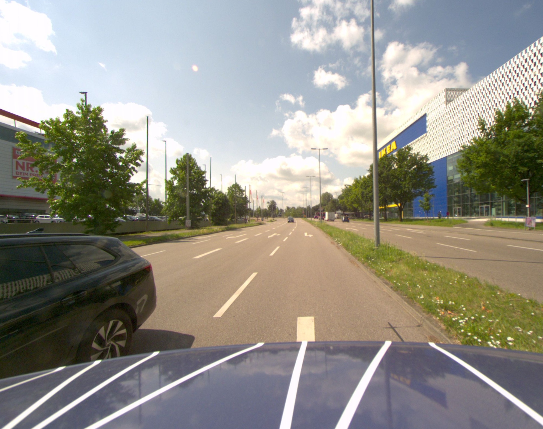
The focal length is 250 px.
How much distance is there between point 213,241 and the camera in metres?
18.2

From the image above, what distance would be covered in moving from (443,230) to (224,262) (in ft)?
82.4

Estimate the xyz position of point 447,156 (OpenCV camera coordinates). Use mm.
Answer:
(43418, -14241, 55575)

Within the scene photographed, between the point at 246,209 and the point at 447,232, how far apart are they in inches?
1773

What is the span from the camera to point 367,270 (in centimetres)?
641

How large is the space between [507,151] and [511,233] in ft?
37.4

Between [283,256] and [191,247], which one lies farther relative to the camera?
[191,247]

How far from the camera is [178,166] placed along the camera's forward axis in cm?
3534

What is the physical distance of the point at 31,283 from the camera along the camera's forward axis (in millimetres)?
2294

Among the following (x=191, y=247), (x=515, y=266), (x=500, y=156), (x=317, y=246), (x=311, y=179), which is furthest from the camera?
(x=311, y=179)

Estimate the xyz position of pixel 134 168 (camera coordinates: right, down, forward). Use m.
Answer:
(-11.05, -3.80, 22.31)

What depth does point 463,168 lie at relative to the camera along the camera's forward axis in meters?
29.7

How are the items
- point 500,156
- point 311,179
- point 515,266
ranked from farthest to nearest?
point 311,179 → point 500,156 → point 515,266

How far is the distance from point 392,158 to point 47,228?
162 feet

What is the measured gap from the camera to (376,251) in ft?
26.4

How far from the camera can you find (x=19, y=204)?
74883 mm

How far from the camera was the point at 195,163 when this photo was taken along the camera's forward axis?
3589cm

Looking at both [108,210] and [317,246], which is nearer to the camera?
[317,246]

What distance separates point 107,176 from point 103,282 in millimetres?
20854

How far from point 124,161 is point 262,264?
1870 cm

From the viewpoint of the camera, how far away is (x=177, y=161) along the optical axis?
118 ft

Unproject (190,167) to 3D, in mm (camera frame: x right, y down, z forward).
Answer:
(-10652, -6353, 35720)

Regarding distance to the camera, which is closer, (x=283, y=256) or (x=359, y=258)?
(x=359, y=258)
